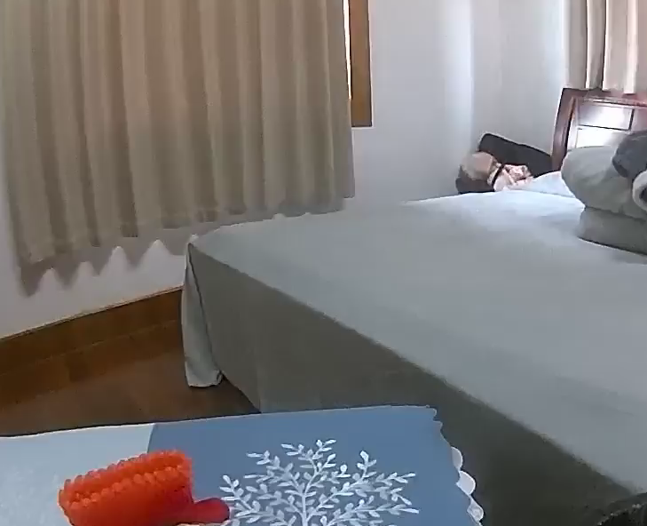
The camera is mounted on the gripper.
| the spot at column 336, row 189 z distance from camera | 8.4 feet |
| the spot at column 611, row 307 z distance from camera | 3.3 feet |
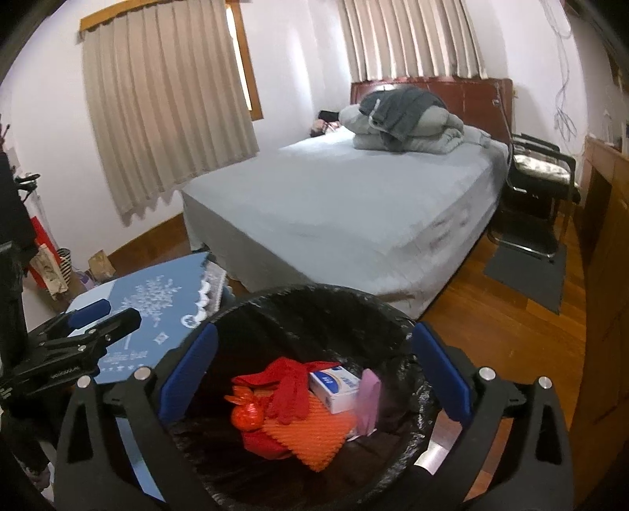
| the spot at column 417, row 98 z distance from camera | 3.4 feet |
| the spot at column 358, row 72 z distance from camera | 6.6 feet |
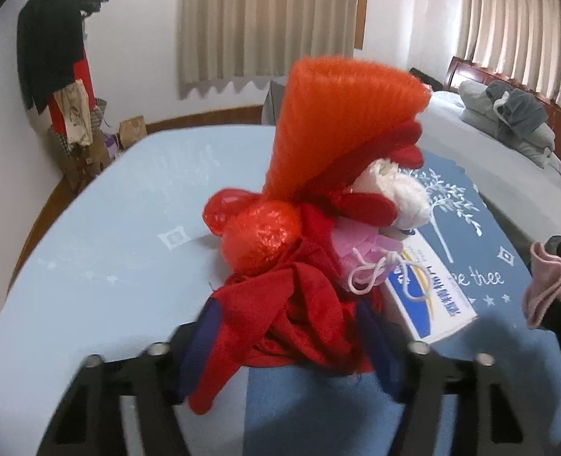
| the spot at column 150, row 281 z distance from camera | 0.5 feet |
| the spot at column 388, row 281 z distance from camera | 0.4 feet |
